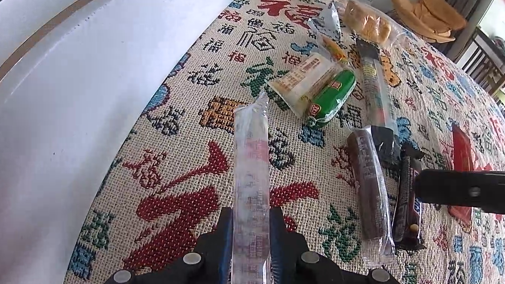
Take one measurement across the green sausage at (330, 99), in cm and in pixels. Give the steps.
Real size ≈ 2.2 cm
Opposite edges: (321, 90), (339, 108)
Size in the image = √((339 - 321)² + (108 - 90)²) = 25 px
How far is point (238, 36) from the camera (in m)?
0.25
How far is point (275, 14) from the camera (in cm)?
29.9
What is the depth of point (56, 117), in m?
0.07
